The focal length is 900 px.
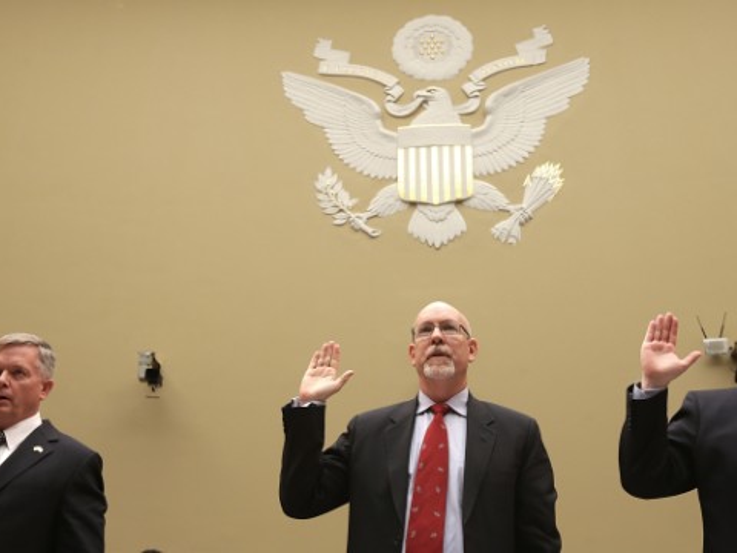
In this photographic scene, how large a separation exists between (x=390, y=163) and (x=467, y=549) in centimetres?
338

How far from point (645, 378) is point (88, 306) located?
12.4 ft

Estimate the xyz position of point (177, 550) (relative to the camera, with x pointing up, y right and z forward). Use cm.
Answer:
(-150, -104, 490)

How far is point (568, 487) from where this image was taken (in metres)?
4.86

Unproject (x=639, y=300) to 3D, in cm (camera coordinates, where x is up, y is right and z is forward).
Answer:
(-14, 155, 512)

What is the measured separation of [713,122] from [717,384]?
5.22 feet

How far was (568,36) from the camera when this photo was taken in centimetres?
562

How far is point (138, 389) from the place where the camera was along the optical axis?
17.0 ft

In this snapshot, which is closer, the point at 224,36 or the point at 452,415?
the point at 452,415

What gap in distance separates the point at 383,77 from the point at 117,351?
2333mm

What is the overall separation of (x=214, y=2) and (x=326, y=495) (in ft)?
13.5

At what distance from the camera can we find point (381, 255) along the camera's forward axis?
5.32 meters

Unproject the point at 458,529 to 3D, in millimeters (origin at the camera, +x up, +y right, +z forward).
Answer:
(-698, 248, 2477)

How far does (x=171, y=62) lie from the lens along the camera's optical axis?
5742mm

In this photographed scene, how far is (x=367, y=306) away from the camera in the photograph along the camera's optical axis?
5.24 metres

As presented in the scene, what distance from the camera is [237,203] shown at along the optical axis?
547 centimetres

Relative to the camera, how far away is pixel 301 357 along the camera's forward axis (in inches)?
204

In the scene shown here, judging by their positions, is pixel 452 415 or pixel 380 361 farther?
pixel 380 361

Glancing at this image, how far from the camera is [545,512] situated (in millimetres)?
2543

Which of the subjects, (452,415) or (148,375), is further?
(148,375)

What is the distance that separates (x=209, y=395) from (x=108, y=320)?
2.54 feet
